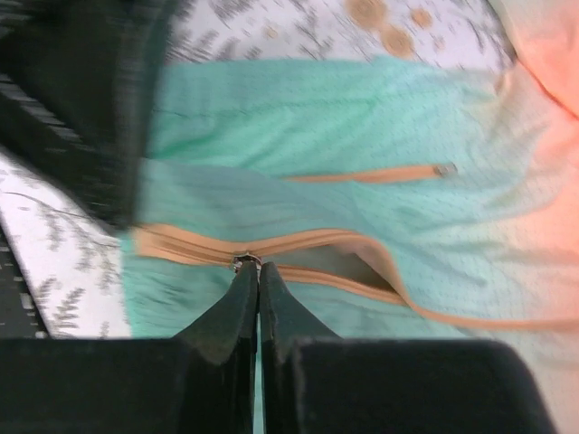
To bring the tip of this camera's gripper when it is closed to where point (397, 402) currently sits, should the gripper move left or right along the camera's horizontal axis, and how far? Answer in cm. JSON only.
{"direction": "right", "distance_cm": 2.0}

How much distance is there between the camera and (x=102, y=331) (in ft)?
0.836

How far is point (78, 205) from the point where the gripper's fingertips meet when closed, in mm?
74

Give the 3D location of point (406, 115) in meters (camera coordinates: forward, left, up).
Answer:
(0.335, -0.097, 0.085)

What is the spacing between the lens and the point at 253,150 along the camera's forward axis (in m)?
0.296

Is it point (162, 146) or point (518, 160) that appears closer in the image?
point (162, 146)

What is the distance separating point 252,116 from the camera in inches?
11.80

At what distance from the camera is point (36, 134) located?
0.400ft

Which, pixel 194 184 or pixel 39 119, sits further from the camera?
pixel 194 184

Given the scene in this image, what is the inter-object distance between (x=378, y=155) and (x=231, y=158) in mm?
122

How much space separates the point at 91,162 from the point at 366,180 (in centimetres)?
23.0

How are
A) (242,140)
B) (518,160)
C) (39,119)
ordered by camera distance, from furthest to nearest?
(518,160) → (242,140) → (39,119)

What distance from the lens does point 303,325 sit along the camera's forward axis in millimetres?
85

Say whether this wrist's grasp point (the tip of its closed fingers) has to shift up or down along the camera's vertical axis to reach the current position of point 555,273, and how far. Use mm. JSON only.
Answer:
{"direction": "down", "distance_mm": 28}

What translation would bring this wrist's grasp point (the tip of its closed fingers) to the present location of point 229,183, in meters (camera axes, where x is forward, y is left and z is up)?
(0.125, 0.031, 0.043)

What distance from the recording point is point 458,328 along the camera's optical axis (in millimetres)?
310

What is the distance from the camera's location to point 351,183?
0.315 meters

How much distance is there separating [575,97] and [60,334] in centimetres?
47.2

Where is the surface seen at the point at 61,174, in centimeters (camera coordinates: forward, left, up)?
(13.4, 8.1, 1.5)

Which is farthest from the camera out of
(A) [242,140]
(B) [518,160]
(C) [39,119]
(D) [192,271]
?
(B) [518,160]

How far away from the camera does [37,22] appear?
98 mm

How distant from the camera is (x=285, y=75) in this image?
0.314 m

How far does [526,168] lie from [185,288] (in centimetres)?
29.6

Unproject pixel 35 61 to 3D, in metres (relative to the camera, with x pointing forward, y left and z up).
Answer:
(0.105, 0.072, 0.044)

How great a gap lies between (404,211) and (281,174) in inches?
4.06

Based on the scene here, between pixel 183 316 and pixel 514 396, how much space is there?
0.804 feet
